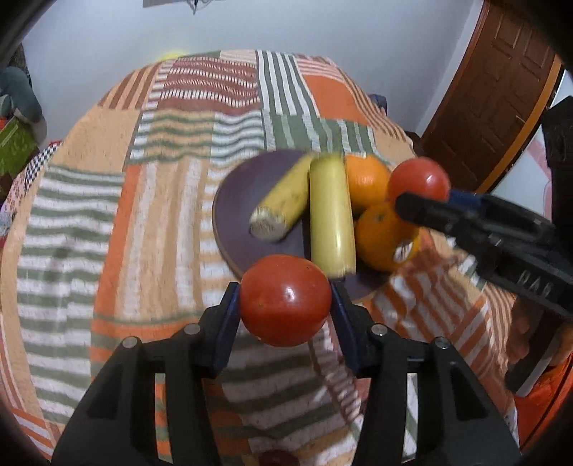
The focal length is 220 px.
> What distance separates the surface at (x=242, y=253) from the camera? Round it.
18 cm.
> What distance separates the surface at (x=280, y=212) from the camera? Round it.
18 cm.
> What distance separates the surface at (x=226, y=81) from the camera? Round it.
32 cm.
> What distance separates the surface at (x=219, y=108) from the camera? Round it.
29 cm.
